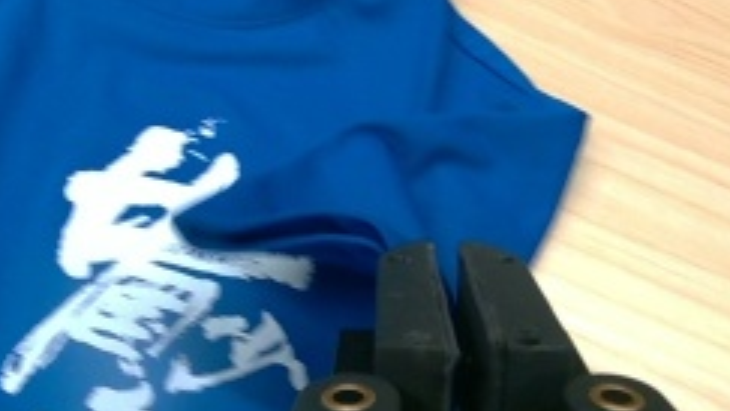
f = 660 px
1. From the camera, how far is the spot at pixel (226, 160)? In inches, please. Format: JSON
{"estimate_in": 6.8}
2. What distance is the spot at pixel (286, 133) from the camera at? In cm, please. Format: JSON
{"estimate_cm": 17.9}
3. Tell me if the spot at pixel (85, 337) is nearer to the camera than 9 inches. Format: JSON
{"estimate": true}
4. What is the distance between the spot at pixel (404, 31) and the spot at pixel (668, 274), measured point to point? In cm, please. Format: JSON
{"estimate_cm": 10.1}
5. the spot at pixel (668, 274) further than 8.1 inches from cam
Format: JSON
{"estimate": false}
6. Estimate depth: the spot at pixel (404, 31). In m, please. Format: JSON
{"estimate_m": 0.196}
